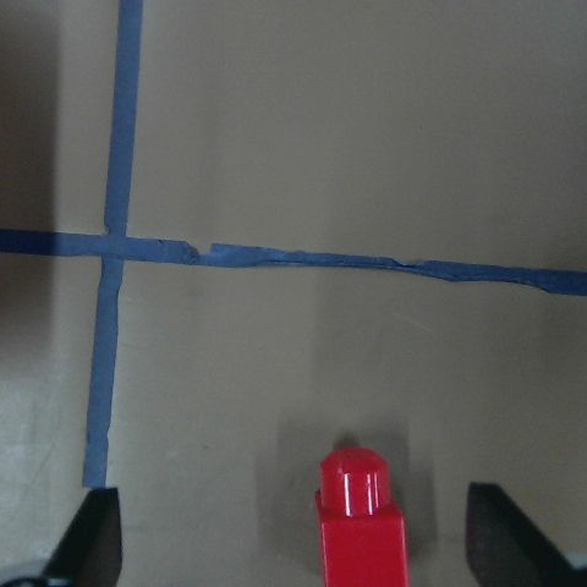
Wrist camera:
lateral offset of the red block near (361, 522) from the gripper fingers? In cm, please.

That's 3.0 centimeters to the right.

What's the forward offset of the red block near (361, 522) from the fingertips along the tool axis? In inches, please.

Roughly 1.8 inches ahead of the tips.

